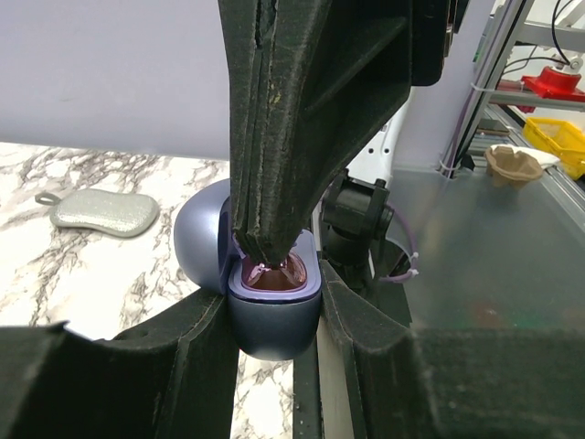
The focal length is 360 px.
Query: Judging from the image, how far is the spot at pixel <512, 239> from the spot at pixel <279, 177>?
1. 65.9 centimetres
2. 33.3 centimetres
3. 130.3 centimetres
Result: 1. 65.9 centimetres
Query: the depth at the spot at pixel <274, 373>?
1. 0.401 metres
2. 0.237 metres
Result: 1. 0.401 metres
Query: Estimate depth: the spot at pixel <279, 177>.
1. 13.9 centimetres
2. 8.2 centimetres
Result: 2. 8.2 centimetres
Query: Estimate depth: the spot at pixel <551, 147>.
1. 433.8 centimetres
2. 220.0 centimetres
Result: 2. 220.0 centimetres
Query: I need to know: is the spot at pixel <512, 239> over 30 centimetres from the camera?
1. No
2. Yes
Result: 2. Yes
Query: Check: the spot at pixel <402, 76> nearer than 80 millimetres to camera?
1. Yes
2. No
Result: 2. No
